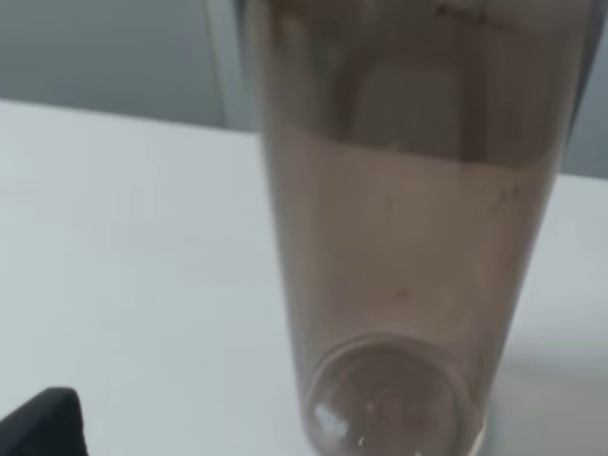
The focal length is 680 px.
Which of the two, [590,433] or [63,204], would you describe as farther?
[63,204]

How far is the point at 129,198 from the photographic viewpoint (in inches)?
13.58

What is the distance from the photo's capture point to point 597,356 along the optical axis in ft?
0.904

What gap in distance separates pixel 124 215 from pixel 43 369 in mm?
87

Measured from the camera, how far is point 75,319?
0.295 meters

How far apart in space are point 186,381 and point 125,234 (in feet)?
0.295

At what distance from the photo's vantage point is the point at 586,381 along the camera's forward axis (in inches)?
10.55

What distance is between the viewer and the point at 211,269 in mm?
313

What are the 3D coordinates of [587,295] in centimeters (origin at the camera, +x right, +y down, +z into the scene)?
(12.5, 3.0, 29.9)

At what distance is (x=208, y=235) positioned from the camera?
327 millimetres

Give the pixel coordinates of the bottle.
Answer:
(414, 245)

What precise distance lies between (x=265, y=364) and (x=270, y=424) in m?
0.026

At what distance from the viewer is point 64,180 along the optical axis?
0.353 m

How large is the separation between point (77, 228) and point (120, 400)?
100mm

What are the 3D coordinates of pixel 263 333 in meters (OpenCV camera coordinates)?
(-0.017, 0.044, 0.287)

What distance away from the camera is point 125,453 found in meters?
0.251

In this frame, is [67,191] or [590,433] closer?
[590,433]
